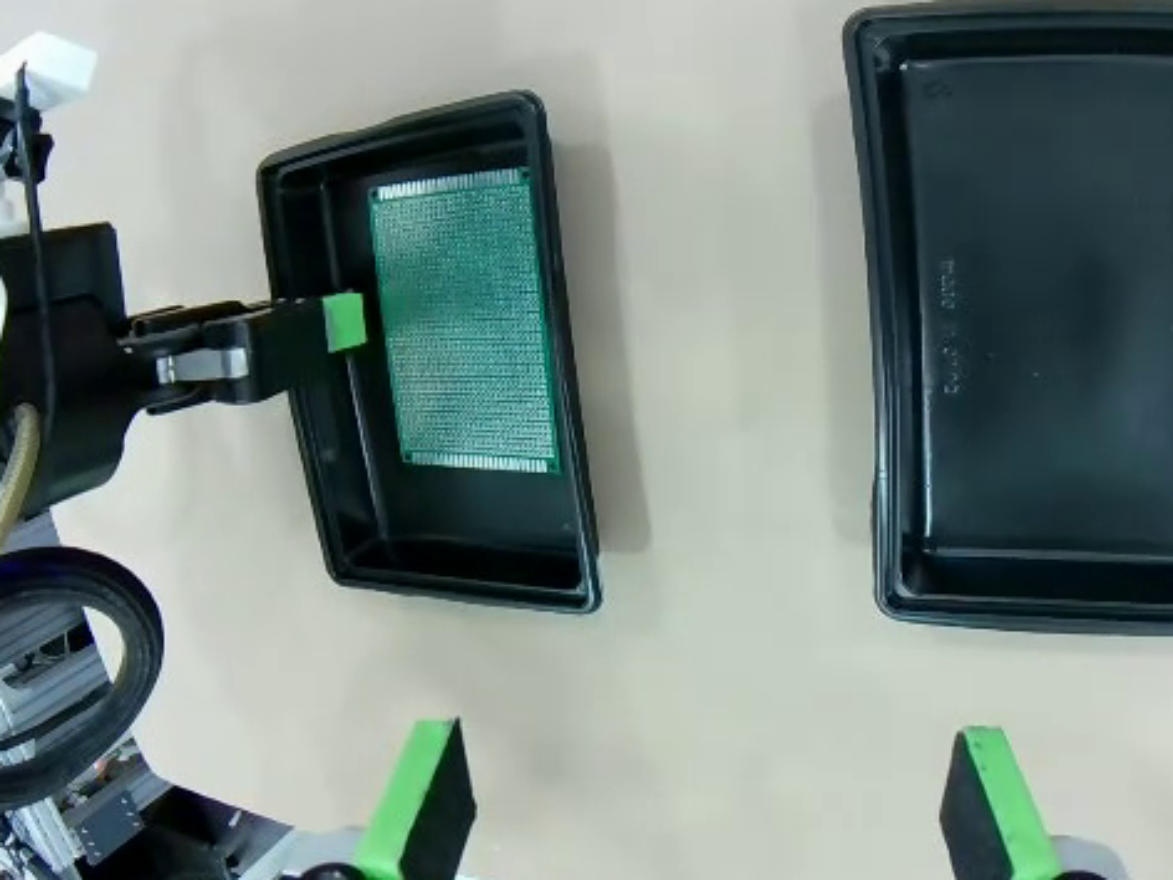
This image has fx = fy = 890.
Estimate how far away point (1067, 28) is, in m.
0.207
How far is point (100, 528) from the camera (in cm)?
50.3
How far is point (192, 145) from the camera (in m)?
0.367
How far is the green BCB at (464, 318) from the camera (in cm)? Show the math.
Actual size ≈ 11.9 cm
Opposite edges: (447, 178), (483, 469)
Apparent size = √((483 - 447)² + (469 - 178)²) = 293 px
Distance = focal length × actual size / apparent size = 890 × 11.9 / 293 = 36.1 cm
